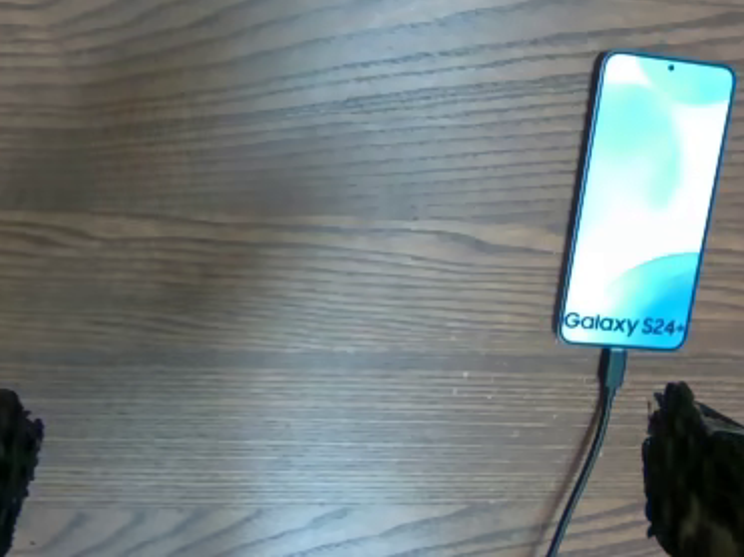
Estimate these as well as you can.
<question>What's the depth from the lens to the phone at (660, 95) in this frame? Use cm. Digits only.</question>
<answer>33.6</answer>
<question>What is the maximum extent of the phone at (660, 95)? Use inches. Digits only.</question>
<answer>6.1</answer>
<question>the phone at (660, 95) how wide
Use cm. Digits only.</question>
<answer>7.5</answer>
